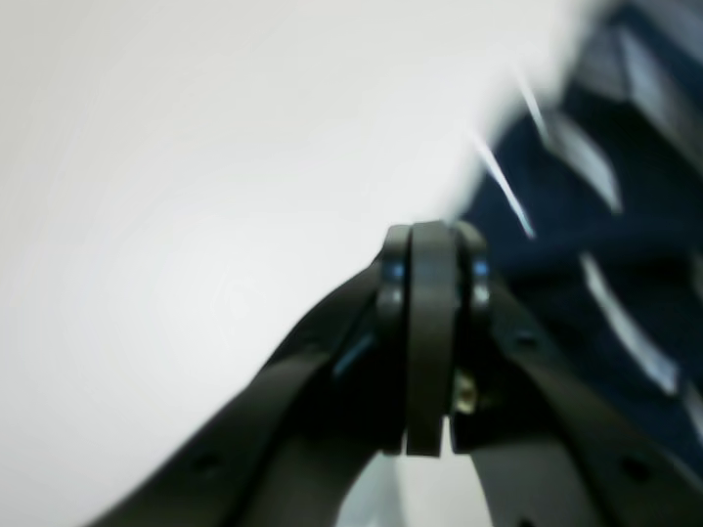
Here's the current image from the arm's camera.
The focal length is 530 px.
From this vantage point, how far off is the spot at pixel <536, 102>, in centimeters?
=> 21.1 centimeters
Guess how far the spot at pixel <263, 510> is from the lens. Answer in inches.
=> 2.4 inches
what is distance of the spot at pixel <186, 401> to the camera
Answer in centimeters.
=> 20.5 centimeters
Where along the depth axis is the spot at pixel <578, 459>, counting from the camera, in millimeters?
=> 59 millimeters
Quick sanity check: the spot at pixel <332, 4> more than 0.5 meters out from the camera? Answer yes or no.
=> No
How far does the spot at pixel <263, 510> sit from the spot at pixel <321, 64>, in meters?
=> 0.209 meters
